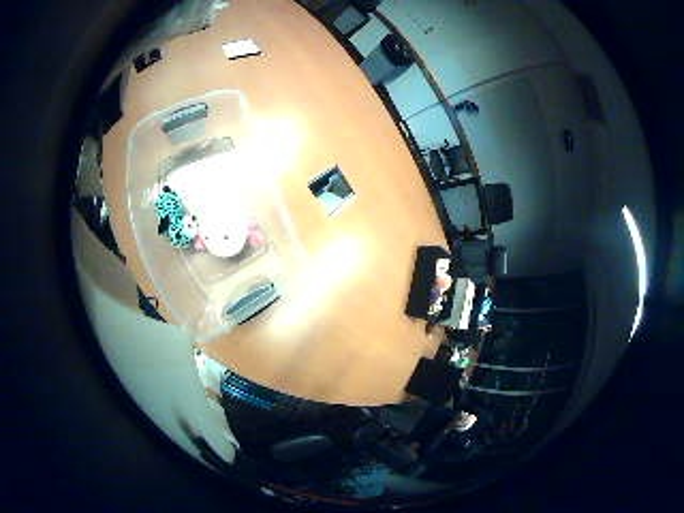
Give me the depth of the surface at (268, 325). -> About 37.3 centimeters from the camera.
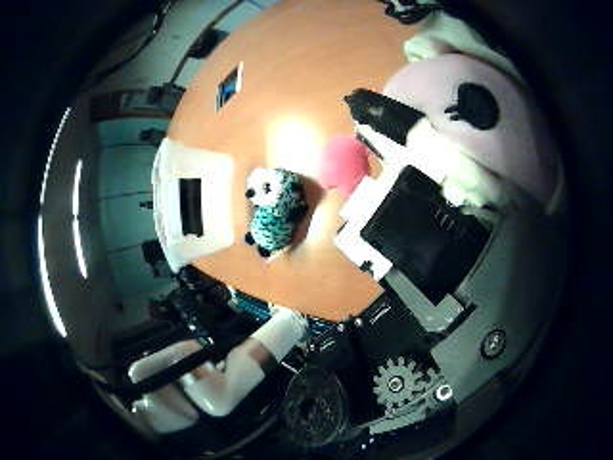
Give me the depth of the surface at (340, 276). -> About 22.9 centimeters from the camera.
